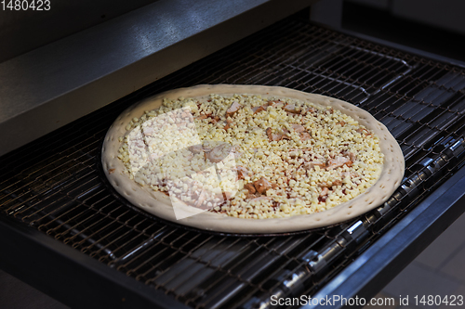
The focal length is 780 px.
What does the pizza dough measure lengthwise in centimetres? 33.7 cm
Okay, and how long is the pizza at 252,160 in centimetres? 35.3 cm
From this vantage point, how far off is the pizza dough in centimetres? 83.3 cm
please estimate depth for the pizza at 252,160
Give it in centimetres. 92.9 cm
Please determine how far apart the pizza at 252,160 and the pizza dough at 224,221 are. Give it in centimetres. 12.0 cm
